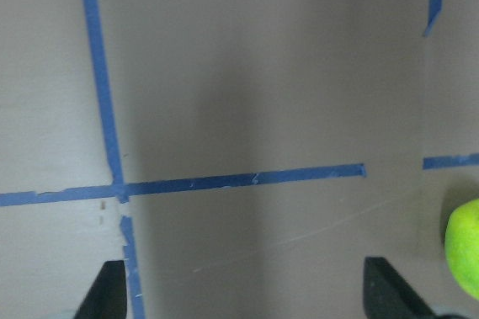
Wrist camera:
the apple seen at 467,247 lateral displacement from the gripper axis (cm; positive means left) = -17.4
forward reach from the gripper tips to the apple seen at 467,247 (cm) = 12.2
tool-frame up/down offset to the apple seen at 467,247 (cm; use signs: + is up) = -4.5
